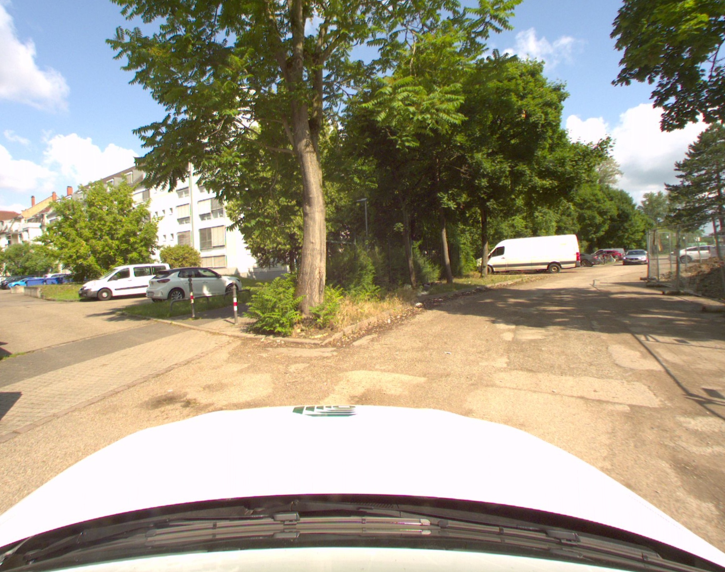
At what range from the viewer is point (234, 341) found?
7.34 m

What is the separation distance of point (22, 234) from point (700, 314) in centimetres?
9787

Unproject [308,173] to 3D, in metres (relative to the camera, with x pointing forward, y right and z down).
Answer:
(7.77, -1.15, -2.31)

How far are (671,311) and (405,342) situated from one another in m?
6.53

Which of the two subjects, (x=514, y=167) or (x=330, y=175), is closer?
(x=330, y=175)

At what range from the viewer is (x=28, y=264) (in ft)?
190

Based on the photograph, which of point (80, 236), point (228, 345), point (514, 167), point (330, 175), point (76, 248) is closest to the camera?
point (228, 345)

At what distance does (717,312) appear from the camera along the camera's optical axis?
361 inches

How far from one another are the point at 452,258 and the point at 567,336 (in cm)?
1894

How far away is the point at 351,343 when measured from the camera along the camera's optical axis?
7.14 m

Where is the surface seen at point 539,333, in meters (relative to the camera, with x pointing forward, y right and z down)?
(7.50, 3.14, 0.83)

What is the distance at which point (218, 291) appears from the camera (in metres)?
16.2

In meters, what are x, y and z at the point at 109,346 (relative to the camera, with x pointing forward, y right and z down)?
(7.01, -4.89, 1.15)

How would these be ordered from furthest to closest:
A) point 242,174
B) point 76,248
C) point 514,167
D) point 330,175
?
point 76,248
point 514,167
point 330,175
point 242,174

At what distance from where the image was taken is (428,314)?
10193 mm

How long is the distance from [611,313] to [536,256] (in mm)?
20798

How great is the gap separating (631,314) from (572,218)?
45945mm

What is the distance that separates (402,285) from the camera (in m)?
13.9

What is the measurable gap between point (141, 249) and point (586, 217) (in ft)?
165

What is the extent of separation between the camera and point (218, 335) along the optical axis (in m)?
8.00

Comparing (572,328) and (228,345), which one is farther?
(572,328)

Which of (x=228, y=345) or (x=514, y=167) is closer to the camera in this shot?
(x=228, y=345)

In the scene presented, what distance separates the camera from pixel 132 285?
20.6 m
